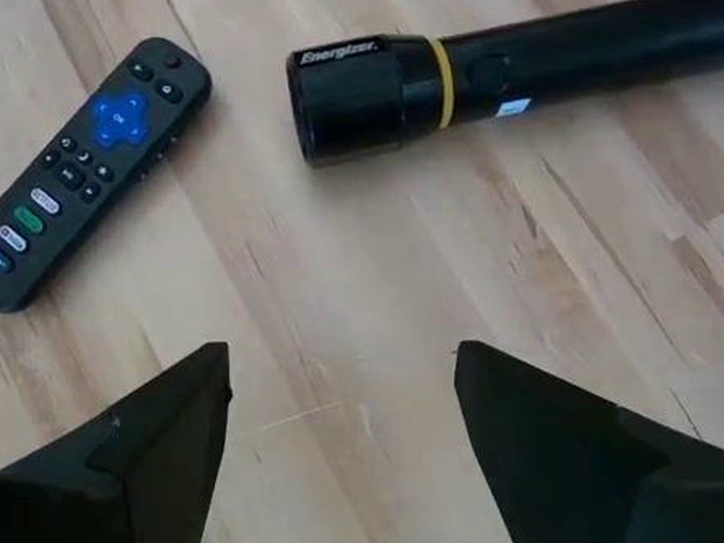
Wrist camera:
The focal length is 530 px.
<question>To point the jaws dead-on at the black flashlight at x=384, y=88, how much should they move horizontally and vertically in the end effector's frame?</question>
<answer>2 cm to the right; 5 cm up</answer>
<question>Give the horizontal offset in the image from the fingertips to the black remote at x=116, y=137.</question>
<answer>9 cm to the left</answer>
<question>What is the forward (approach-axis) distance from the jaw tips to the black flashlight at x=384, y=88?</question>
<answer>12 cm</answer>
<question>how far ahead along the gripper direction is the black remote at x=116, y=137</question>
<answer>14 cm</answer>
